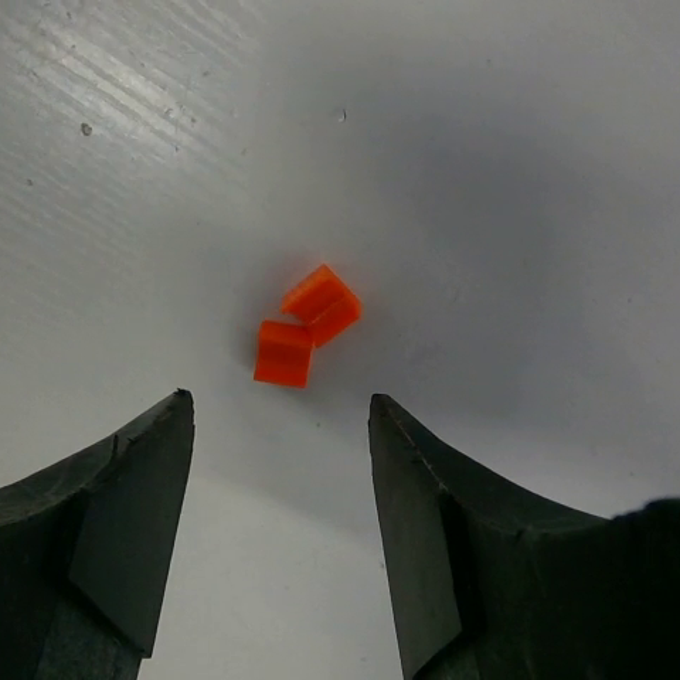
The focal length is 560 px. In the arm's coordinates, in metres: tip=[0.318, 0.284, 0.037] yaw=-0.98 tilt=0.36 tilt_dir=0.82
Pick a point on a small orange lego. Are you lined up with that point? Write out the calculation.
Small orange lego: at (320, 301)
Going straight down, the gripper lands at: (287, 367)
Error right in the picture ≈ 0.009 m
Error up in the picture ≈ 0.021 m
Picture right, in the arm's axes = (cos(yaw), sin(yaw)) = (cos(-0.98), sin(-0.98)) = (0.557, -0.830)
Picture up, in the arm's axes = (-sin(yaw), cos(yaw)) = (0.830, 0.557)
Move = error right × picture right + error up × picture up = 0.009 × (0.557, -0.830) + 0.021 × (0.830, 0.557) = (0.022, 0.004) m
New position = tip + move = (0.318, 0.284) + (0.022, 0.004) = (0.340, 0.288) m
Distance to move = √(0.022² + 0.004²) = 0.022 m
Lined up (within 0.02 m)? 0.022 ≥ 0.02, so no
